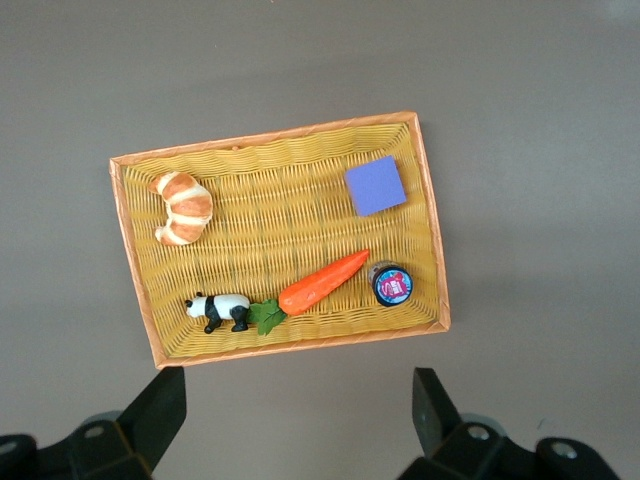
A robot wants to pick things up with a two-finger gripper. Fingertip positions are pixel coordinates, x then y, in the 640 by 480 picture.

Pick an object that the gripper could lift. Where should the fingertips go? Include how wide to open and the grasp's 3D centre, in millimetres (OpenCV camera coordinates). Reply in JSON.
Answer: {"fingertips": [[343, 197], [403, 177]], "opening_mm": 83, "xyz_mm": [66, -75, 510]}

